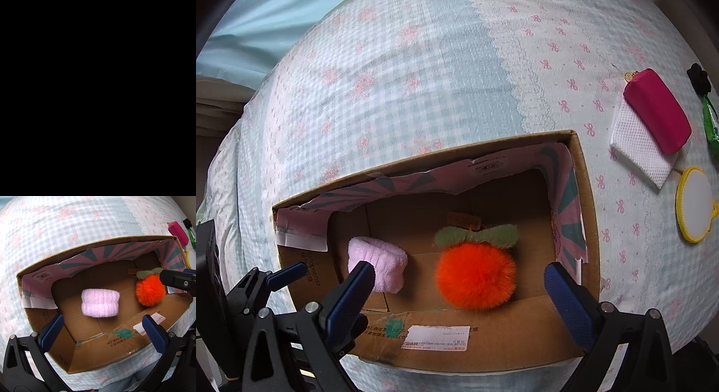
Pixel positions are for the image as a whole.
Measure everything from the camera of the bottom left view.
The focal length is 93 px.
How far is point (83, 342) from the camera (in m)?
0.182
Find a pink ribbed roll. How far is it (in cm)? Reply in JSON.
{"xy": [100, 303], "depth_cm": 15.6}
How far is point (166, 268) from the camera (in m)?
0.212
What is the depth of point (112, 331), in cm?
18.6
